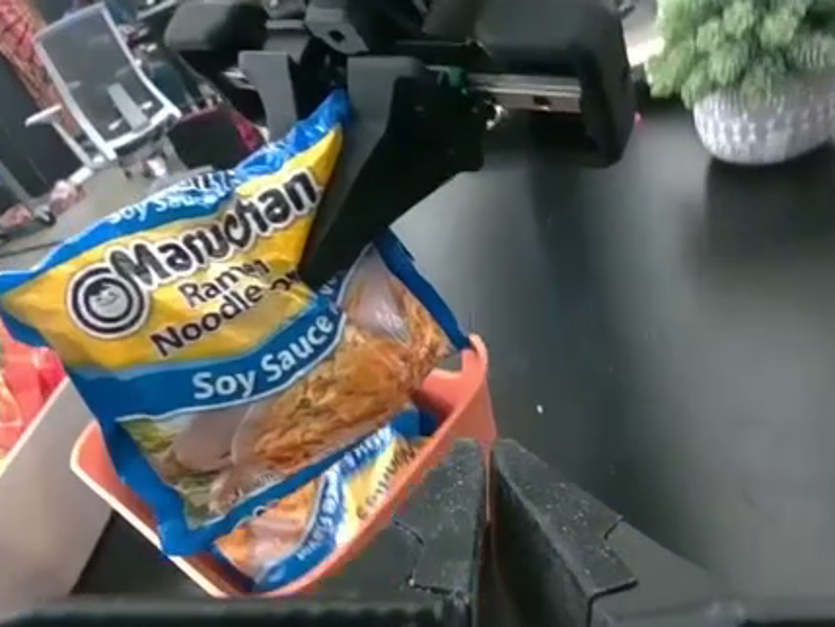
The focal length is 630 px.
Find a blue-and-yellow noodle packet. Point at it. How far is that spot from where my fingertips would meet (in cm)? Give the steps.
Where the fingertips would meet: pixel (486, 466), depth ≈ 11.0 cm
Blue-and-yellow noodle packet: pixel (242, 370), depth ≈ 21.3 cm
Ahead = object depth - fingertip depth = 21.3 - 11.0 = 10.3 cm
Right of the fingertips ≈ -7.3 cm
Down from the fingertips ≈ -1.4 cm
Total distance = √(ahead² + right² + down²) = √(10.3² + (-7.3)² + (-1.4)²) = 12.7 cm
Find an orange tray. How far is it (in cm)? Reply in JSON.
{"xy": [454, 398], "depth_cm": 26.2}
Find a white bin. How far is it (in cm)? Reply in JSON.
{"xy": [4, 563], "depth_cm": 32.9}
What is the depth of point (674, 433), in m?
0.295
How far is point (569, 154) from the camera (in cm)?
22.8
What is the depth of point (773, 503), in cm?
25.2
